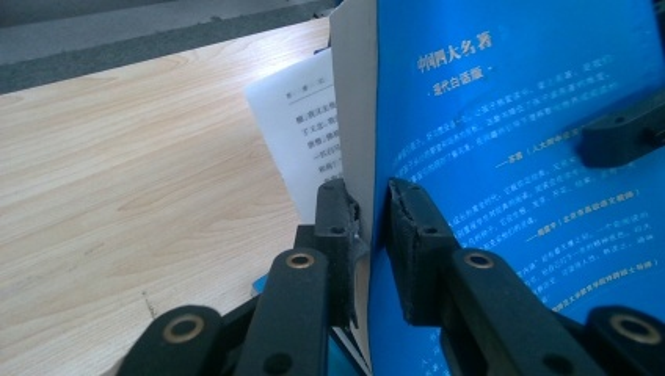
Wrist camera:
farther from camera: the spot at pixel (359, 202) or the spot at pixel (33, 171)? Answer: spot at pixel (33, 171)
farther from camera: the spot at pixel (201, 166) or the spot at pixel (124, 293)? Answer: spot at pixel (201, 166)
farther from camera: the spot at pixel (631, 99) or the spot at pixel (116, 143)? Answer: spot at pixel (116, 143)
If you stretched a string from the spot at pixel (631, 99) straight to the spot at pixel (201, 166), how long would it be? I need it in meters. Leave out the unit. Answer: 0.319
